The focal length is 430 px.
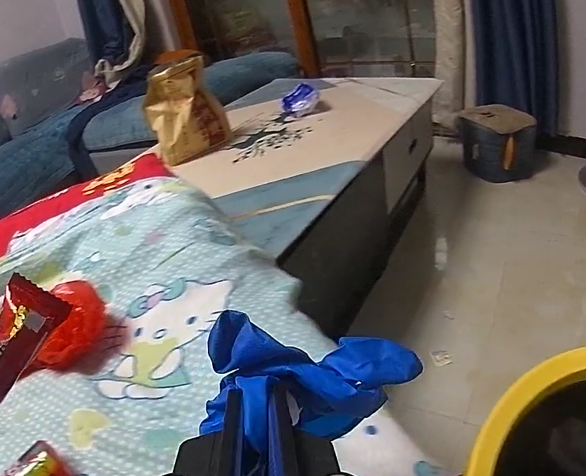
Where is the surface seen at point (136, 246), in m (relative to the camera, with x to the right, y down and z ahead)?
(-0.141, 0.006, 0.375)

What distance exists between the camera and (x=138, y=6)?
225.8cm

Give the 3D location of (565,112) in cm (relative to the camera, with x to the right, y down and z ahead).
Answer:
(125.2, -61.8, 164.1)

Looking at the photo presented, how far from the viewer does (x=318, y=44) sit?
2.34 metres

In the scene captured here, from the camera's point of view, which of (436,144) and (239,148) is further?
(436,144)

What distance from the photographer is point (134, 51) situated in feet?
7.62

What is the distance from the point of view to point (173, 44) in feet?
8.33

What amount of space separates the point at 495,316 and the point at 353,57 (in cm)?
176.9

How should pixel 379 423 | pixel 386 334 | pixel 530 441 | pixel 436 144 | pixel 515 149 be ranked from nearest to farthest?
pixel 379 423
pixel 530 441
pixel 386 334
pixel 515 149
pixel 436 144

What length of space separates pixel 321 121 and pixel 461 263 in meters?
0.57

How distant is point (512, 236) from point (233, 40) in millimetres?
2065

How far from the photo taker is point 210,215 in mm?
453

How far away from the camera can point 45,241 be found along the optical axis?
1.540 feet

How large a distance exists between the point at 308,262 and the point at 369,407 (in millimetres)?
594

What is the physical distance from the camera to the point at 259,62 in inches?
78.74

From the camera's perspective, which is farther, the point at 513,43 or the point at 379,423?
the point at 513,43

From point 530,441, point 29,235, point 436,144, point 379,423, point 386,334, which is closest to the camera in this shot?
point 379,423

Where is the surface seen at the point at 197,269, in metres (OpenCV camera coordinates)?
(-0.077, 0.025, 0.342)

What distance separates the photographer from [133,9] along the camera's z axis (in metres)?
2.24

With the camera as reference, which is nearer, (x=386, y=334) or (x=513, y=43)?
(x=386, y=334)

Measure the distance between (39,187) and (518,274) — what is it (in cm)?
202.7

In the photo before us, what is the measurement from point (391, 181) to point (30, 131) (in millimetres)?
2115

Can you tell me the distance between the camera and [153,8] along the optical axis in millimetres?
2382
